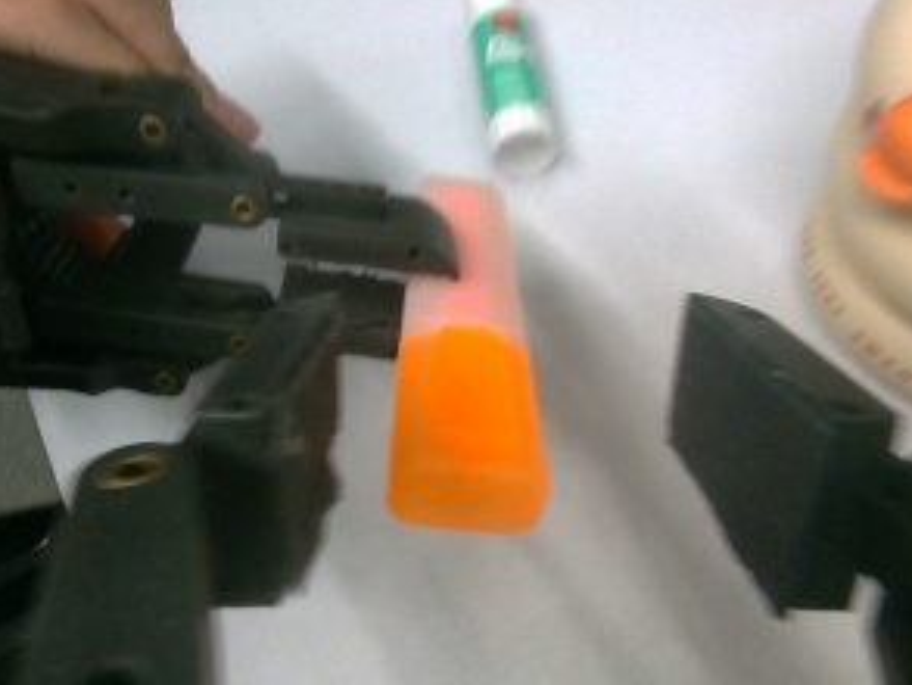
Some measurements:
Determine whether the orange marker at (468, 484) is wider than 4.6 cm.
Nope
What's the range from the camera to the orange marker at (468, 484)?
11.1 cm
